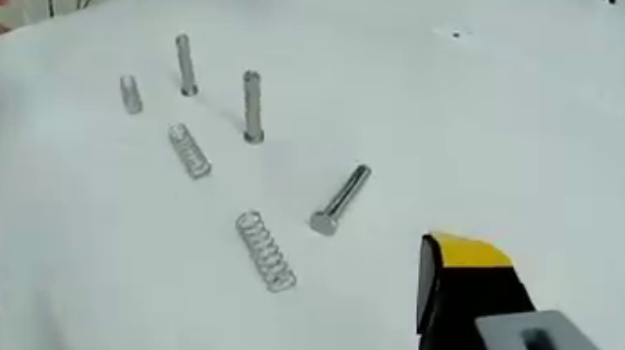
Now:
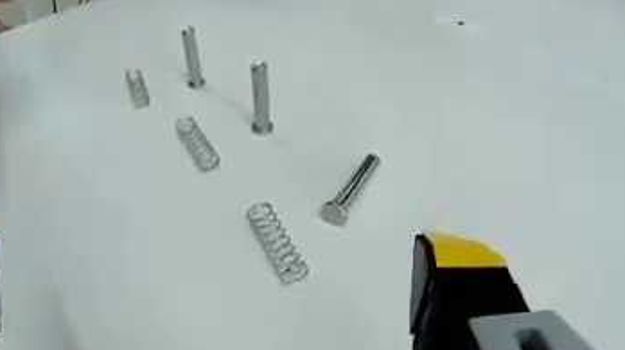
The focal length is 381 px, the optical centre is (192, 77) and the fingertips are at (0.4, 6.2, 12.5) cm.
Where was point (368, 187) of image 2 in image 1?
[359, 198]
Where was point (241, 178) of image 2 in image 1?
[232, 186]
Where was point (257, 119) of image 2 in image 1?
[249, 128]
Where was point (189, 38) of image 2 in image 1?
[183, 46]
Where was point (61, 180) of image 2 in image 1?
[53, 184]
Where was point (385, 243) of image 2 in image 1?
[376, 251]
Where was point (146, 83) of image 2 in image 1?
[139, 90]
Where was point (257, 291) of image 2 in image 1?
[246, 298]
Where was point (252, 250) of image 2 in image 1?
[241, 258]
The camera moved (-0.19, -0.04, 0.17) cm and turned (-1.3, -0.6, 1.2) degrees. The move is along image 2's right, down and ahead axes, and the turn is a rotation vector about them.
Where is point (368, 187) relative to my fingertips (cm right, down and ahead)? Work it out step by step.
Same point in image 1: (359, 198)
Lens distortion: too large to triangulate
Estimated depth ≈ 21.9 cm
Right of the camera ≈ 11.3 cm
Down from the camera ≈ 7.1 cm
Offset = (right, down, depth) − fingertips = (11.3, 7.1, 21.9) − (0.4, 6.2, 12.5) = (10.9, 0.9, 9.4) cm
Between the fingers? no
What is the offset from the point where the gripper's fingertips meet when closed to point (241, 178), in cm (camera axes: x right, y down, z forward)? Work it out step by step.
Same point in image 1: (232, 186)
Lens distortion: small
Corrected for the turn = (232, 186) rotated by (1.3, 0.6, -1.2) degrees = (238, 176)
Shift in x = 238 − 241 = -3 px, too small to triangulate
Estimated depth ≈ 24.8 cm
Right of the camera ≈ 3.3 cm
Down from the camera ≈ 6.8 cm
Offset = (right, down, depth) − fingertips = (3.3, 6.8, 24.8) − (0.4, 6.2, 12.5) = (2.9, 0.6, 12.3) cm
Between the fingers? no
